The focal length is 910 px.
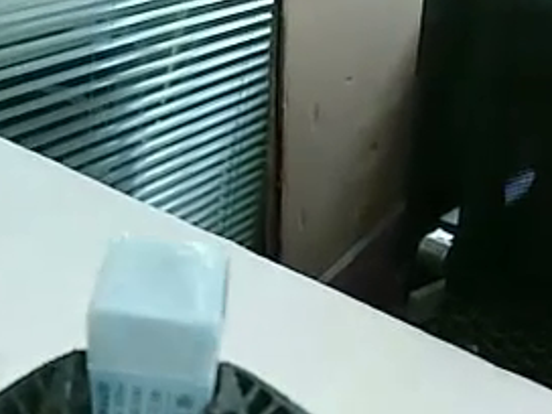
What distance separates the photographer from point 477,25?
67.0 cm

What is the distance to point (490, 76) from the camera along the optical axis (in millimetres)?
680

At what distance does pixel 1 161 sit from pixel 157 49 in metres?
0.616

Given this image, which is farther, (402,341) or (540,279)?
(540,279)

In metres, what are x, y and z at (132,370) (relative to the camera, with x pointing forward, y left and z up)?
(0.132, 0.021, -0.024)

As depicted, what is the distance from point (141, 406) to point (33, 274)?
1.284 feet

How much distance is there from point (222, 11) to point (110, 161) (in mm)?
273

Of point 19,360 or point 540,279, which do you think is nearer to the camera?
point 19,360

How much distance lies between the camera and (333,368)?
0.484 meters

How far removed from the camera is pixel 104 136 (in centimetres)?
117.1

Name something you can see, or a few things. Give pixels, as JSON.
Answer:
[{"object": "eraser", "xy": [157, 313]}]

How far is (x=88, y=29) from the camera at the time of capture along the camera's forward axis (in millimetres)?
1078

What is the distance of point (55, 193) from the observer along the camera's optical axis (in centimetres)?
58.5

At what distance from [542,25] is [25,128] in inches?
24.25

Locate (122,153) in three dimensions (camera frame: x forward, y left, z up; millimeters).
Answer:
(1210, 204, 72)

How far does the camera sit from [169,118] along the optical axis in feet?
4.181

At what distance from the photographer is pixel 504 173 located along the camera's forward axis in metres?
0.706
